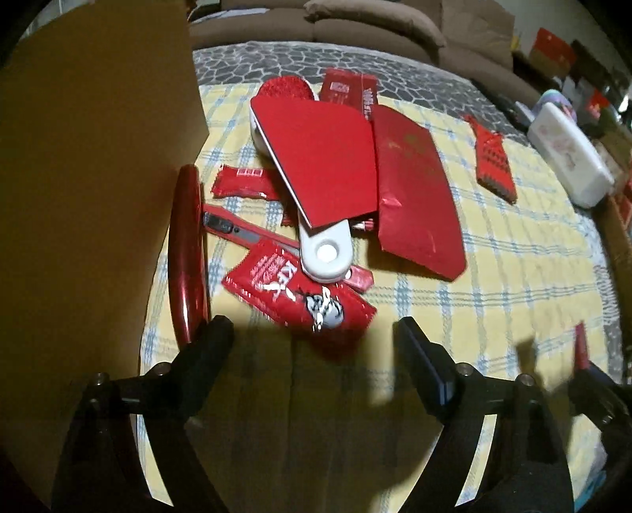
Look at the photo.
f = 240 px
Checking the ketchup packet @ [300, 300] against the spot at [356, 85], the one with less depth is the ketchup packet @ [300, 300].
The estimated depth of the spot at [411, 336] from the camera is 95 mm.
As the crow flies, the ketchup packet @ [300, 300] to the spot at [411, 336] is 55 mm.
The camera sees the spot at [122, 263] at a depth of 89 mm.
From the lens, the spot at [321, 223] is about 114 mm away.
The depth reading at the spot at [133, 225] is 97 mm.
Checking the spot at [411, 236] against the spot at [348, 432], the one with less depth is the spot at [348, 432].
